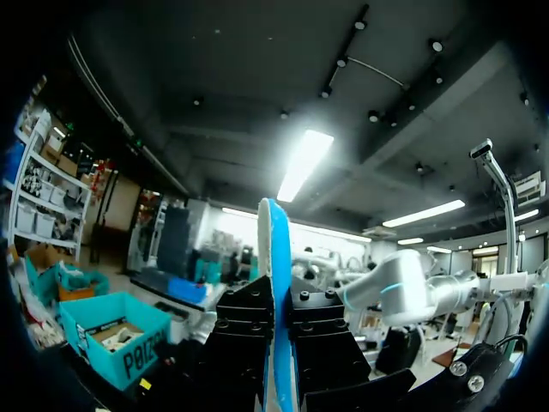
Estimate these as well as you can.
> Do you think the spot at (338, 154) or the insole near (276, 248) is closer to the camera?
insole near (276, 248)
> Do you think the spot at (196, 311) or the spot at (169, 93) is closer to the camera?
spot at (196, 311)
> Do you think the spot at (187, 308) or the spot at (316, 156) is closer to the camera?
spot at (187, 308)
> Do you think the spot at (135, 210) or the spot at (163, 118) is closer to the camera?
spot at (163, 118)
